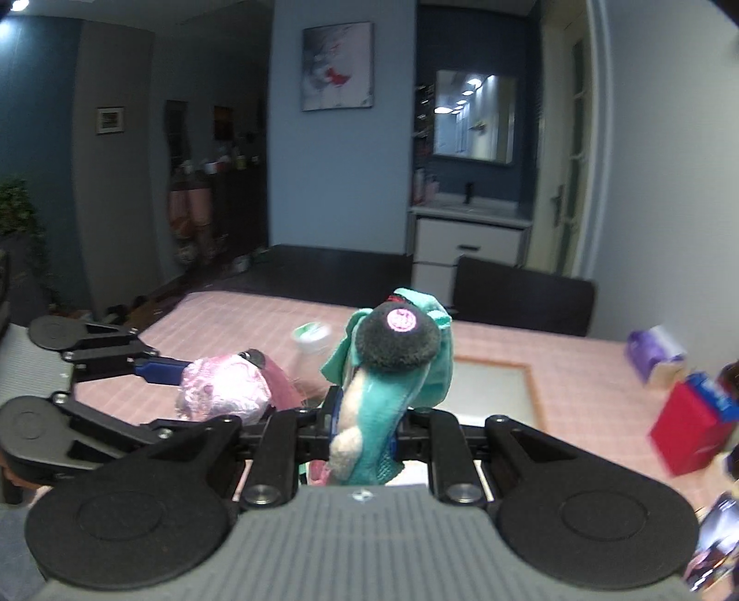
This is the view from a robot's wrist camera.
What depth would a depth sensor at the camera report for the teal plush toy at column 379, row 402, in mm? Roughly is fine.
94 mm
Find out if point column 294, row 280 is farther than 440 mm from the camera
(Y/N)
Y
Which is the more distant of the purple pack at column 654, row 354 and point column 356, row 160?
point column 356, row 160
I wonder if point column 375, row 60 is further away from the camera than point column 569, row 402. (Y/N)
Y
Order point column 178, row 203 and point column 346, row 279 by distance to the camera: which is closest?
point column 346, row 279
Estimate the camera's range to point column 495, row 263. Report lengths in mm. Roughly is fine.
893 mm
